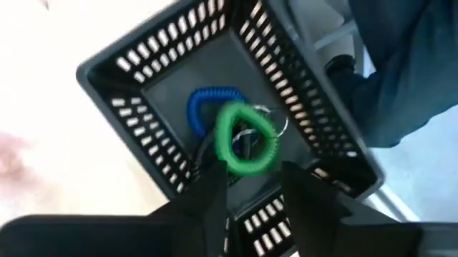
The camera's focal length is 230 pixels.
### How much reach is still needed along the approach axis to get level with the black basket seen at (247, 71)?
126 mm

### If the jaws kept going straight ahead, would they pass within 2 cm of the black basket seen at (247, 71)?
no

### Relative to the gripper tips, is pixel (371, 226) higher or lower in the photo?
lower

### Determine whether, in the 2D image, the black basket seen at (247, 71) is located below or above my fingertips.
above

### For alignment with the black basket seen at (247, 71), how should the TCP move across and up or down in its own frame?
right by 4 mm / up by 34 mm

